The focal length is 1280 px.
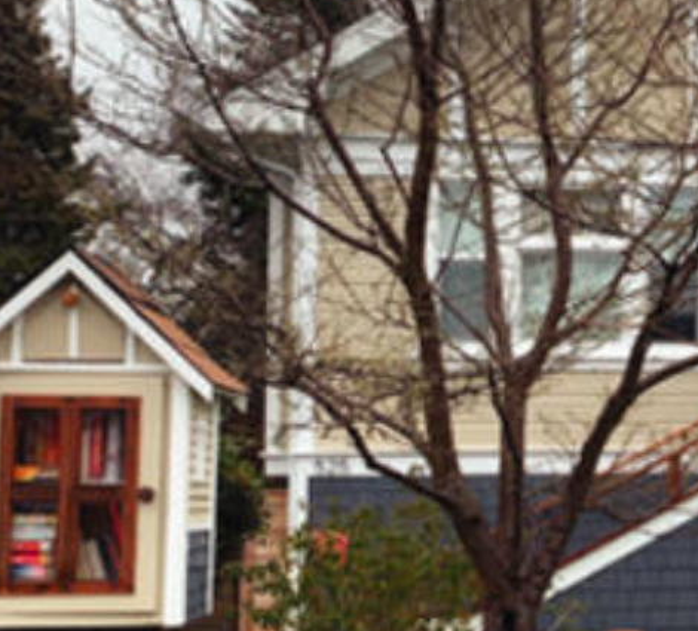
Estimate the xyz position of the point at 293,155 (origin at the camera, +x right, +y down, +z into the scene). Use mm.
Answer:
(-349, -1035, 8422)

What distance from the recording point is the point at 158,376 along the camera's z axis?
4344mm

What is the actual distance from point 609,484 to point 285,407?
141 inches

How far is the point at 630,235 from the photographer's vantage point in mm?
5329

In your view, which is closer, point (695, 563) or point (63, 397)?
point (63, 397)

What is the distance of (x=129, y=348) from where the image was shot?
434 centimetres

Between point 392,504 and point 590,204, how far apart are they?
364 cm

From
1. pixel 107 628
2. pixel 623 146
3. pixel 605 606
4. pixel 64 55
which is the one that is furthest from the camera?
pixel 605 606

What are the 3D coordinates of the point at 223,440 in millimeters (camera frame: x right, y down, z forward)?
(-996, 1008, 10481)

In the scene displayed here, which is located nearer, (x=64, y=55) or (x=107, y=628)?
(x=107, y=628)

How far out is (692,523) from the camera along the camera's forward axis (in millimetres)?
10104

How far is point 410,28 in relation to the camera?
5749 millimetres

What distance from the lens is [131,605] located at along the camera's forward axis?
421 cm

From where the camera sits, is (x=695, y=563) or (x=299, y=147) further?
(x=695, y=563)

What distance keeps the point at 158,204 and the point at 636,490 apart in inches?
176

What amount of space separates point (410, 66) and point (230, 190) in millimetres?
5688

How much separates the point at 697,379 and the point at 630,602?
229 cm

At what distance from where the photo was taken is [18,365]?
431cm

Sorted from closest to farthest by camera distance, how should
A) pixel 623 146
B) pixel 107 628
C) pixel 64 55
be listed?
pixel 107 628 → pixel 623 146 → pixel 64 55

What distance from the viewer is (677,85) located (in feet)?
17.2

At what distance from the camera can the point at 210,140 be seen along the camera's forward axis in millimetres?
6853

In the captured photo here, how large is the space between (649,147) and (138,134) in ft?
9.09

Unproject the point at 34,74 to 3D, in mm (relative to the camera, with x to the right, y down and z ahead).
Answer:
(-1602, -1238, 6898)
